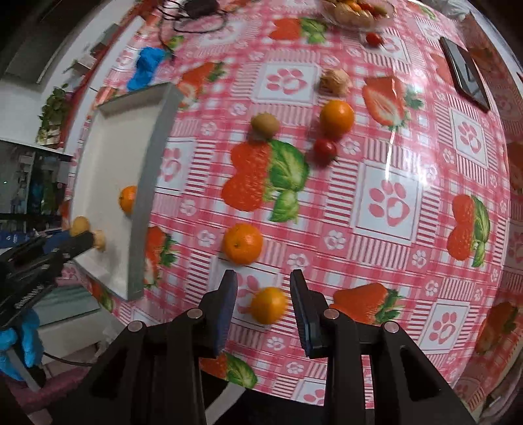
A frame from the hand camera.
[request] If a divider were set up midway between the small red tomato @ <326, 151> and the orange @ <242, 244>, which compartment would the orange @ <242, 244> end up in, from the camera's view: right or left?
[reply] left
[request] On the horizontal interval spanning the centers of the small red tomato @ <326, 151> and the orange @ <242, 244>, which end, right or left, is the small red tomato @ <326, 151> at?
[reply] right
